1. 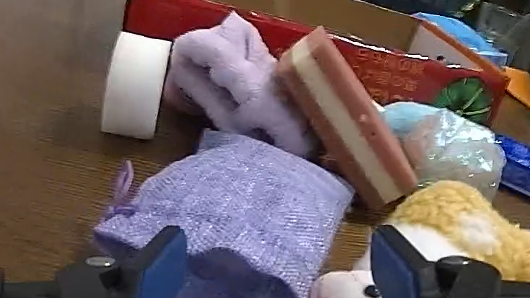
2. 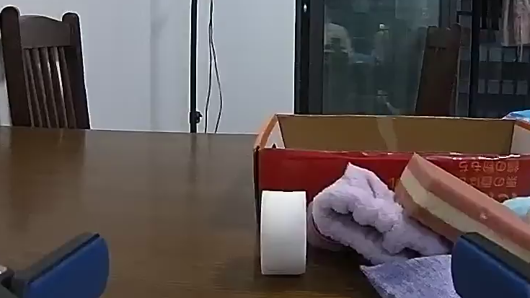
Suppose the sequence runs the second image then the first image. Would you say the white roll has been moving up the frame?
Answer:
yes
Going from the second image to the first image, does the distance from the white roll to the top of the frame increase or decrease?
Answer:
decrease
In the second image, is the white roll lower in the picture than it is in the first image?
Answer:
yes
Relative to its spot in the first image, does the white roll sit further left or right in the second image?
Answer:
right
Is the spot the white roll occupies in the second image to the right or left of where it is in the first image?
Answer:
right
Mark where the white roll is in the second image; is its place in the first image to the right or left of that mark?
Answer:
left
